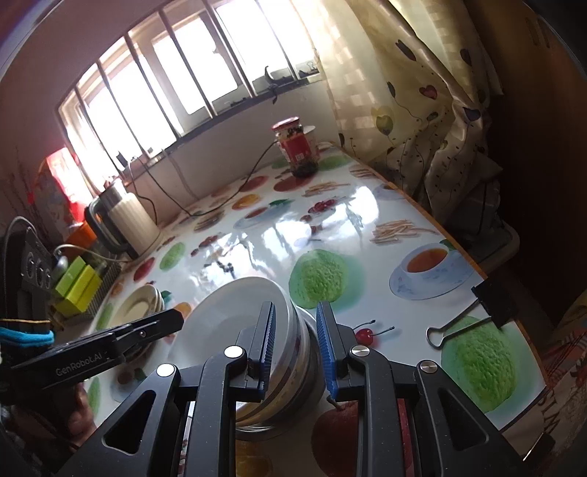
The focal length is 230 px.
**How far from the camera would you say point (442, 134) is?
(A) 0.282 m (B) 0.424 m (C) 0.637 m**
(B)

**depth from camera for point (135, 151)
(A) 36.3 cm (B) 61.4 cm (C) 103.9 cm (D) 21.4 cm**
(B)

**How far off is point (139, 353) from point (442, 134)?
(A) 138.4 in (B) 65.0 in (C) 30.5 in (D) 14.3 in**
(C)

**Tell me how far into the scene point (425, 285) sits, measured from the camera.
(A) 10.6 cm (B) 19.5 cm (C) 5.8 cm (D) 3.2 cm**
(B)

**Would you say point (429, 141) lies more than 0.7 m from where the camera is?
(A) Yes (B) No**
(B)

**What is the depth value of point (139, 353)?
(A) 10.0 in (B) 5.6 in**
(A)

